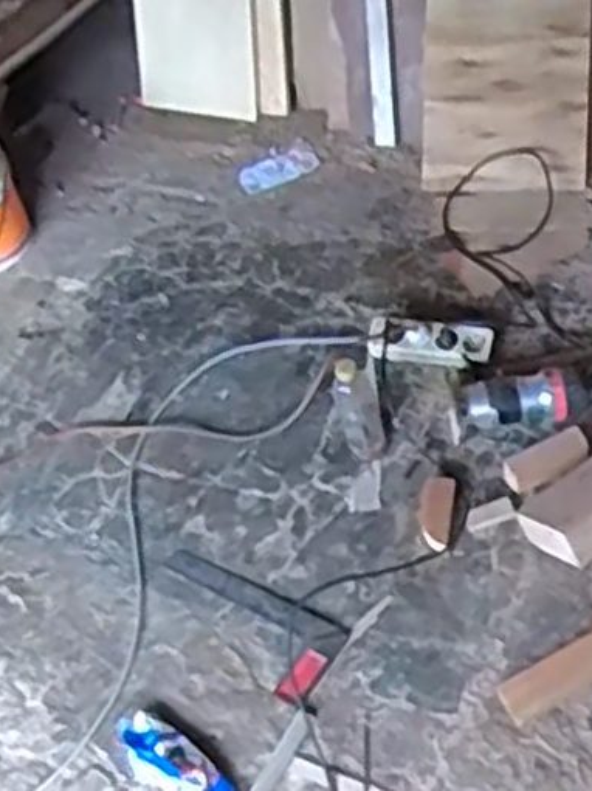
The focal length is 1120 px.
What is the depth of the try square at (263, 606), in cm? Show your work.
Edge pixels: (165, 563), (326, 671)
Real span ≈ 26.5 cm
Span in pixels = √((326 − 165)² + (671 − 563)²) = 194 px
Distance from the camera = focal length × real span / span in pixels = 1120 × 26.5 / 194 = 153.0 cm
